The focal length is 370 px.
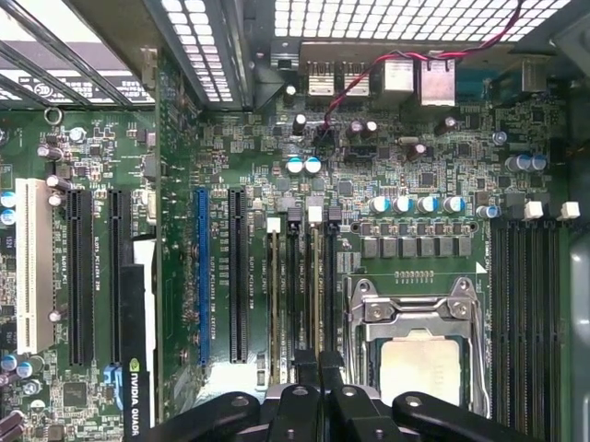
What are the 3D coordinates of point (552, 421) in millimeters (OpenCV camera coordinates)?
(145, 109, 202)

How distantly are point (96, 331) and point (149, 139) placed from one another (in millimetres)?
106

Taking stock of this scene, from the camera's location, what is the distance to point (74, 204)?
185 millimetres

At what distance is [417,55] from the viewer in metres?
0.170

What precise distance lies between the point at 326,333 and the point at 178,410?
0.084 metres

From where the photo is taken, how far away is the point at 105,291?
0.628ft

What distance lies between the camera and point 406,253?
7.76 inches

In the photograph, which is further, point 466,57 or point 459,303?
point 459,303

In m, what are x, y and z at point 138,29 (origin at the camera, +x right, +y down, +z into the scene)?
(-0.049, -0.062, 0.113)

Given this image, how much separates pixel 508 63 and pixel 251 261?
0.544 ft

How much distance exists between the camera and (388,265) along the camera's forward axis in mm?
200

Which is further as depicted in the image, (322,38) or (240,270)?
(240,270)

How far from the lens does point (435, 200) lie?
19.5 cm

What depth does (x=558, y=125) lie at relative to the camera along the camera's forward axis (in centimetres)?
20.6

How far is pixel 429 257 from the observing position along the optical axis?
201mm

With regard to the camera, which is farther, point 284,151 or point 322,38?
point 284,151

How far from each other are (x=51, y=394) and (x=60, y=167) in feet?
0.393

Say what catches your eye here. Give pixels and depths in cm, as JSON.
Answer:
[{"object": "silver-lidded CPU socket", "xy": [418, 364], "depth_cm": 19.4}]
